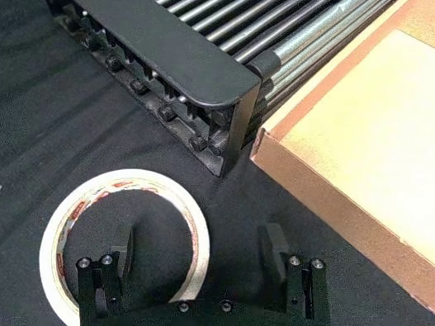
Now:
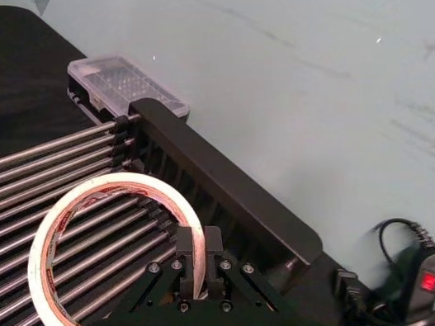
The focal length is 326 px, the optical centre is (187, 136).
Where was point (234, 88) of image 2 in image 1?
out of view
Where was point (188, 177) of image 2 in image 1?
out of view
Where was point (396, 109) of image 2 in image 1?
out of view
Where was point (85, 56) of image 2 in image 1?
out of view
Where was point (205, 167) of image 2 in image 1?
out of view
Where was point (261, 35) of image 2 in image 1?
out of view
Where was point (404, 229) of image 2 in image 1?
out of view
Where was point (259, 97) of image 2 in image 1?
out of view
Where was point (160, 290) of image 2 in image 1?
on the gripper
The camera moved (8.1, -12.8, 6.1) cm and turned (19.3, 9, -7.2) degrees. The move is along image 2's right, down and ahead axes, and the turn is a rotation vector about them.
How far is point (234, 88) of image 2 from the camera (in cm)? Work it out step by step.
Match in image 1: out of view, so can't triangulate
Depth ≈ 35.9 cm
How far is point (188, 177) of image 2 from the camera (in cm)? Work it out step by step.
Match in image 1: out of view, so can't triangulate
Depth ≈ 30.0 cm
